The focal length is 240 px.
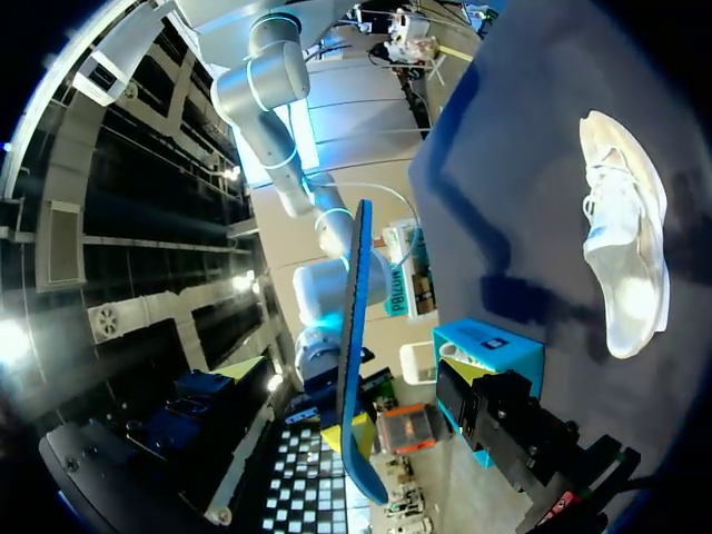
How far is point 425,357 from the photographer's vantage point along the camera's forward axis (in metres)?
2.22

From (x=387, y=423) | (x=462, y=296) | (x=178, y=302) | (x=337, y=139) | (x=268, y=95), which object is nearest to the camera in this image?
(x=268, y=95)

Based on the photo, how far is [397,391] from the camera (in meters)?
5.46

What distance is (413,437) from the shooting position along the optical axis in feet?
9.40

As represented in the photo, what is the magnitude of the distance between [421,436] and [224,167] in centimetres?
784.3

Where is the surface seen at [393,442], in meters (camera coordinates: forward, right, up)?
(2.828, 0.589, -2.544)

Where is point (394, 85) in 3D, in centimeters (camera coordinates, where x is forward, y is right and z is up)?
(201.6, 45.9, 212.9)

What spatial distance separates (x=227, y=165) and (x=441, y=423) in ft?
26.52

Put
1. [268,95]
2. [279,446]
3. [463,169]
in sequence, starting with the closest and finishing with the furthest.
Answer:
[268,95] < [463,169] < [279,446]

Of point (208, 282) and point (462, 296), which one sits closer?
point (462, 296)

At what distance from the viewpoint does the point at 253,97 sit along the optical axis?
29.8 cm

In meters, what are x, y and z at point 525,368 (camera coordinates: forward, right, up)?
(0.349, 0.344, -0.193)

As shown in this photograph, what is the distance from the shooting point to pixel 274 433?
233.02 inches

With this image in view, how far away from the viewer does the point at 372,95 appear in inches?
79.43

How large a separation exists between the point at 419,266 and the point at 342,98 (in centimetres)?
192.6

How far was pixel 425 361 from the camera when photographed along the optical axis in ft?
7.28

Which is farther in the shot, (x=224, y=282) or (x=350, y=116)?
(x=224, y=282)

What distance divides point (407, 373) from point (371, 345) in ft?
1.82

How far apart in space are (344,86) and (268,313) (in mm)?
6649

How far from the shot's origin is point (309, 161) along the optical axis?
1818 millimetres

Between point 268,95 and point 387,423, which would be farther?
point 387,423

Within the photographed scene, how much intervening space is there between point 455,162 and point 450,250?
0.32m

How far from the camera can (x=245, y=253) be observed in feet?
21.86
